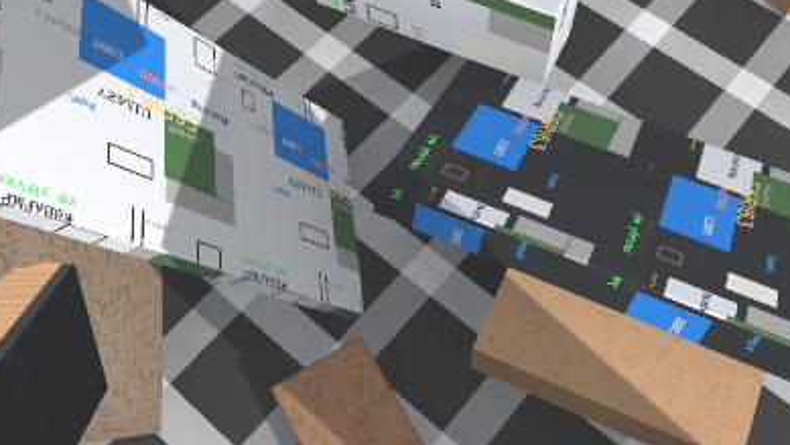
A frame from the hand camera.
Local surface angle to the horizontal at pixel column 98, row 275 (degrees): 90
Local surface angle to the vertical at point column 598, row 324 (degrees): 90
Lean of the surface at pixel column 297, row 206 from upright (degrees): 33
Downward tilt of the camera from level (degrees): 64
